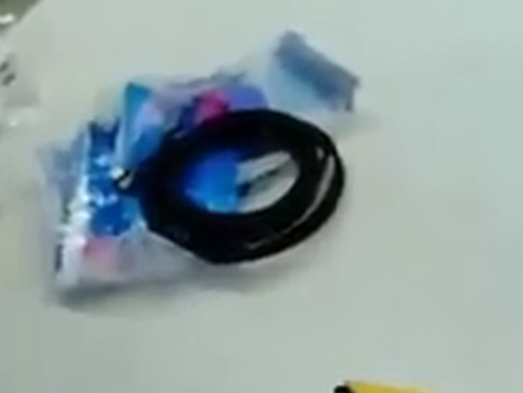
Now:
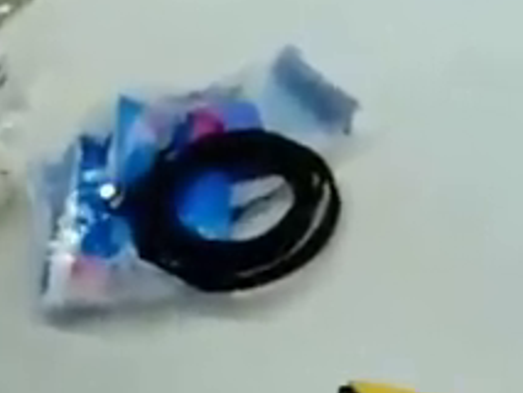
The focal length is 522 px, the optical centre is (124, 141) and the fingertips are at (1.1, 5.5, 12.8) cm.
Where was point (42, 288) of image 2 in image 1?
[56, 268]
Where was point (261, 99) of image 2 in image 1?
[265, 82]
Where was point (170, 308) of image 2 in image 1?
[179, 282]
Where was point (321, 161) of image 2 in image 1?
[325, 136]
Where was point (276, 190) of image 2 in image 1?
[281, 165]
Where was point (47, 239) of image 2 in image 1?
[59, 223]
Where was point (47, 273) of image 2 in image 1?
[60, 254]
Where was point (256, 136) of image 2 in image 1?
[261, 115]
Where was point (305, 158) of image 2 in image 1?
[310, 134]
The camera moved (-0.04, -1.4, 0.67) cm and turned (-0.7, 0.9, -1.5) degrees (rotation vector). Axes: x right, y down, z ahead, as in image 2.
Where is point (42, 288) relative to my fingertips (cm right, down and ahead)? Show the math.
In image 1: (56, 268)
Lens distortion: too large to triangulate
Estimated depth: about 28.6 cm
Right of the camera: about -4.6 cm
Down from the camera: about 8.4 cm
Offset = (right, down, depth) - fingertips = (-4.6, 8.4, 28.6) - (1.1, 5.5, 12.8) = (-5.7, 2.9, 15.8) cm
Between the fingers? no
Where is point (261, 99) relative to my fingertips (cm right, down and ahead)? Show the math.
In image 1: (265, 82)
Lens distortion: small
Corrected for the turn = (265, 82) rotated by (0.7, -0.9, 1.5) degrees = (258, 79)
Disparity in y = 79 - 99 = -20 px
Pixels from centre = 79 - 141 = -62 px
Depth = (focal length * move down - pixels from centre * move ahead) / disparity = (522 * (-1.4) - (-62) * 0.67) / (-20) = (-730.8 - (-41.54)) / (-20) = -689.26 / (-20) = 34.5 cm
Right of the camera: about 9.3 cm
Down from the camera: about -2.9 cm
Offset = (right, down, depth) - fingertips = (9.3, -2.9, 34.5) - (1.1, 5.5, 12.8) = (8.2, -8.4, 21.7) cm
Between the fingers? no
